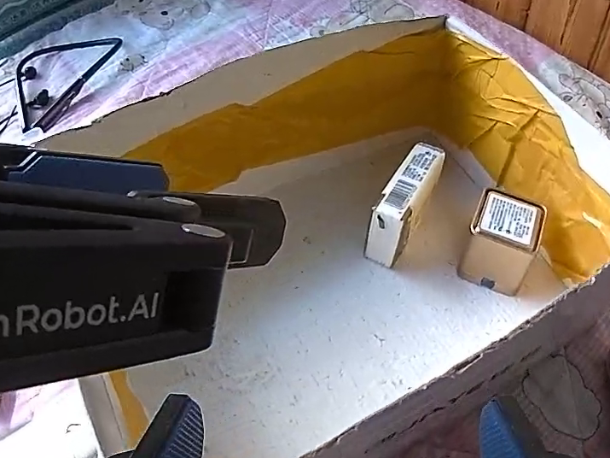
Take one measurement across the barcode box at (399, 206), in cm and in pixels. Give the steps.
Actual size ≈ 9.1 cm
Edge pixels: (371, 260), (432, 145)
Apparent size = √((432 − 371)² + (260 − 145)²) = 130 px
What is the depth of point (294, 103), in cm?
35.5
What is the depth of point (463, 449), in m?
0.294
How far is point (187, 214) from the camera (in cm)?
9.5
